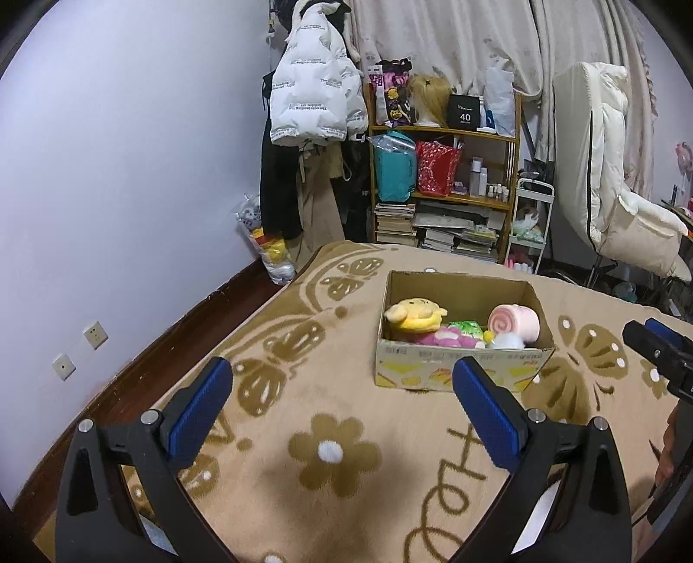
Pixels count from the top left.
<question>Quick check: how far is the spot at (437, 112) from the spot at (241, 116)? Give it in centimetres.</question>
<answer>94.1 centimetres</answer>
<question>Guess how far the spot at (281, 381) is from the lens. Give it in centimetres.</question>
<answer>39.2 centimetres</answer>
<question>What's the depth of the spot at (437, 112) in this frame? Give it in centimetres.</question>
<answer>98.4 centimetres</answer>
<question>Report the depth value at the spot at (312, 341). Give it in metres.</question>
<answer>0.458 metres</answer>
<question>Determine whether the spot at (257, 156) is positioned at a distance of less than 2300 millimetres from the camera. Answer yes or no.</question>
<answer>Yes</answer>
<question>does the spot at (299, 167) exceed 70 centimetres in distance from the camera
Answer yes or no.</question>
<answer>Yes</answer>
